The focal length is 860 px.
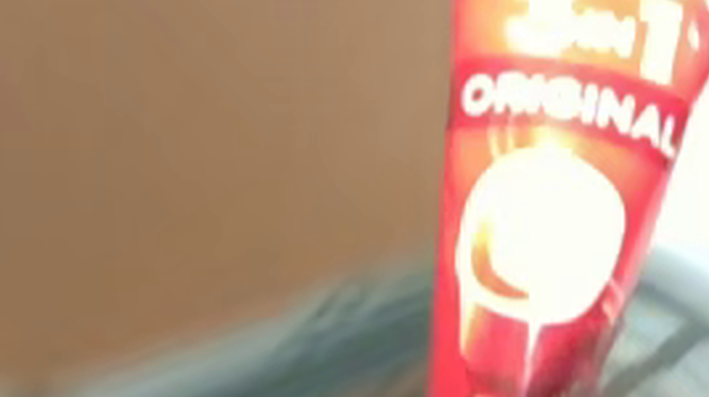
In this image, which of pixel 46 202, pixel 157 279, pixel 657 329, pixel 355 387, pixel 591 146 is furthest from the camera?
pixel 157 279

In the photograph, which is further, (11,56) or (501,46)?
(11,56)

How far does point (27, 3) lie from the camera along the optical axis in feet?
1.113

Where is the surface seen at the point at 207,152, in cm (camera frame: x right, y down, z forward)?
(-6.7, -2.0, 41.4)

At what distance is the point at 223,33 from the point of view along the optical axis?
1.283 feet

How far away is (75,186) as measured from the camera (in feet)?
1.265

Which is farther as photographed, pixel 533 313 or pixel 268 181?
pixel 268 181

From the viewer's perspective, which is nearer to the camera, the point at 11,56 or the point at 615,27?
the point at 615,27

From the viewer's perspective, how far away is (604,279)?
71 millimetres

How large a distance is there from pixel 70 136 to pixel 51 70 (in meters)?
0.029

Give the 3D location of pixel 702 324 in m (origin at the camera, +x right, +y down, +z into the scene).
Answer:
(0.139, 0.050, 0.327)

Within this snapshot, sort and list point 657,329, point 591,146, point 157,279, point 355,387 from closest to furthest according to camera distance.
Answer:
point 591,146, point 355,387, point 657,329, point 157,279

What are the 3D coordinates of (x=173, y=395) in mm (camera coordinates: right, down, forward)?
(-51, 57, 249)

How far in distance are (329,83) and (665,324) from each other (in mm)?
201

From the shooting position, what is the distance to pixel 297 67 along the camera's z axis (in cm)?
42.2

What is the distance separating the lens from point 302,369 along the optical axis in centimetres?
27.1

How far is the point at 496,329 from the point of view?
2.84 inches

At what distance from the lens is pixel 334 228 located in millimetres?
486

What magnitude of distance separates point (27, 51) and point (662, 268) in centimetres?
26.4

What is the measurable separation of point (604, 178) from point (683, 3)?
0.052ft

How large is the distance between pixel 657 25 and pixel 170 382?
207 mm

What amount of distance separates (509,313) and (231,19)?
0.335 m

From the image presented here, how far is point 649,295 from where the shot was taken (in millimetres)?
343
